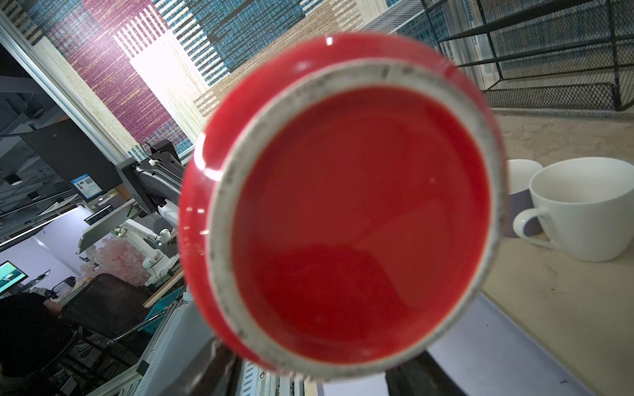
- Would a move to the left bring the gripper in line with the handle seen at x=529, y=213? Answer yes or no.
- no
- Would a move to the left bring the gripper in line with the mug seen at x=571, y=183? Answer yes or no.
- no
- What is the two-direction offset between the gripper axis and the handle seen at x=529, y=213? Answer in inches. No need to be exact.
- Move the gripper 10 in to the right and 2 in down.
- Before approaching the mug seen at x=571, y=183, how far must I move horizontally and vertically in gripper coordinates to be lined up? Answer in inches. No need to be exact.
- To line the gripper up with the mug seen at x=571, y=183 in its own frame, it should move 13 in to the right and 1 in down.
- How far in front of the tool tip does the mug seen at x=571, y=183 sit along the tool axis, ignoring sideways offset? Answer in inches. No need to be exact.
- 8 in along the approach axis.
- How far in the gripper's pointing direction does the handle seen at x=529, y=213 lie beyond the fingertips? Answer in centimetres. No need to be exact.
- Looks like 17 cm.
